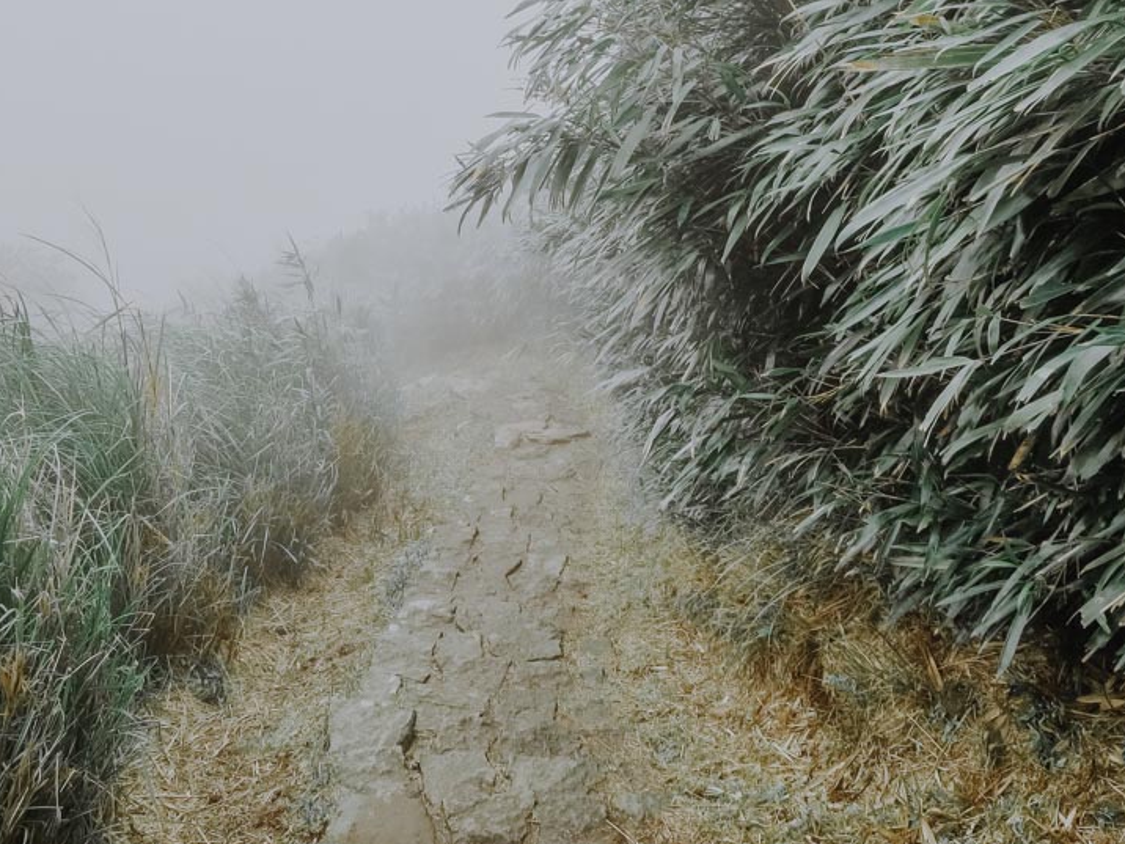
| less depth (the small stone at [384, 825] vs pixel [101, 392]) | the small stone at [384, 825] |
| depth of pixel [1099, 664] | 2.38 m |
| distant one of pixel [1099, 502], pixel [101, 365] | pixel [101, 365] |
